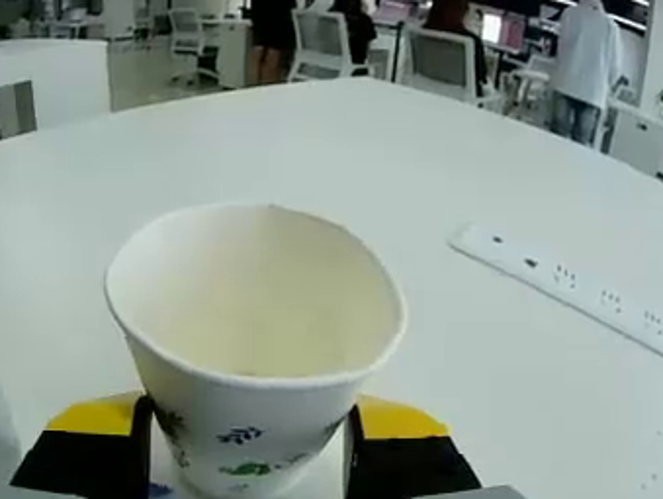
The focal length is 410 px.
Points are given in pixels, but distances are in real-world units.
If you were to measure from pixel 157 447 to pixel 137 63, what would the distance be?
501.0 centimetres

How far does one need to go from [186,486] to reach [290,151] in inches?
13.34

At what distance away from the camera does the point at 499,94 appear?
221.6 cm

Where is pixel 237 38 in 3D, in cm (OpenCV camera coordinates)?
(-84.0, -205.1, 355.5)

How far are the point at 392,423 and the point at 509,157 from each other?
1.636 feet

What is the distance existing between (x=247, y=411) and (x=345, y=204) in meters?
0.255

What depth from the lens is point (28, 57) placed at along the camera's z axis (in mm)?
1246

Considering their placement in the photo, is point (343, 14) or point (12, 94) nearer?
point (12, 94)

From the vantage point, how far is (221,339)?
123 mm

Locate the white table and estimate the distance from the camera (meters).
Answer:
(67, 271), 0.199 meters

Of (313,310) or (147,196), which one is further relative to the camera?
(147,196)

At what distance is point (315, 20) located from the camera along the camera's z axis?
7.826 ft

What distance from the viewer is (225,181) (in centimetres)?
32.6

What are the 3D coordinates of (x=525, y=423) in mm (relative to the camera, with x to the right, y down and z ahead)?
(92, 78, 162)

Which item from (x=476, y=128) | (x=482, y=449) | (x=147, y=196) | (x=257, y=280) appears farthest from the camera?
(x=476, y=128)

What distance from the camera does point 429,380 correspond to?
180 mm

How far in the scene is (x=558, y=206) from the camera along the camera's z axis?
0.391 metres

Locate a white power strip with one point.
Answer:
(605, 312)

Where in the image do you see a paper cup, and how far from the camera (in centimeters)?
(253, 339), 12.5 centimeters

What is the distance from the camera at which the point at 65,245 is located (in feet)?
0.712
